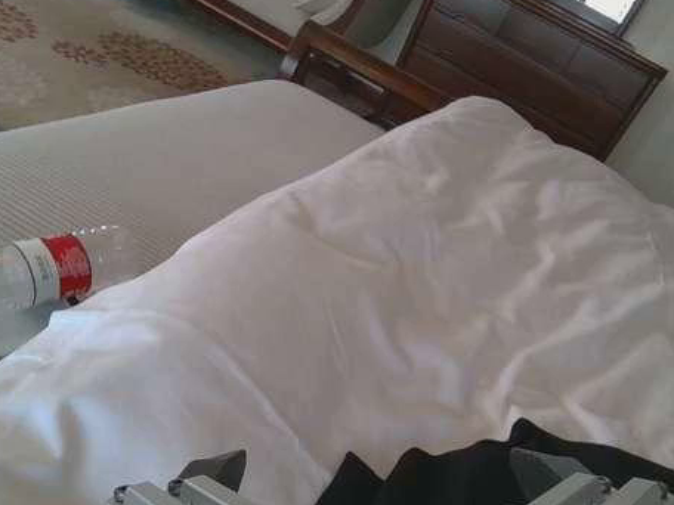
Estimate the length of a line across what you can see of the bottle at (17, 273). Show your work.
True span ≈ 6.1 cm
Endpoints: (12, 242), (24, 307)
Span in pixels = sqrt((24 - 12)^2 + (307 - 242)^2) = 66 px
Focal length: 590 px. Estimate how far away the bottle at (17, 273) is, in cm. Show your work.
Distance from the camera = focal length * true span / span in pixels = 590 * 6.1 / 66 = 54.5 cm
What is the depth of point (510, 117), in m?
1.407
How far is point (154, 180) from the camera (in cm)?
86.0
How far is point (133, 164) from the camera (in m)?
0.874
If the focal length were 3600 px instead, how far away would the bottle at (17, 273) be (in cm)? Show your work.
Distance from the camera = focal length * true span / span in pixels = 3600 * 6.1 / 66 = 332.7 cm
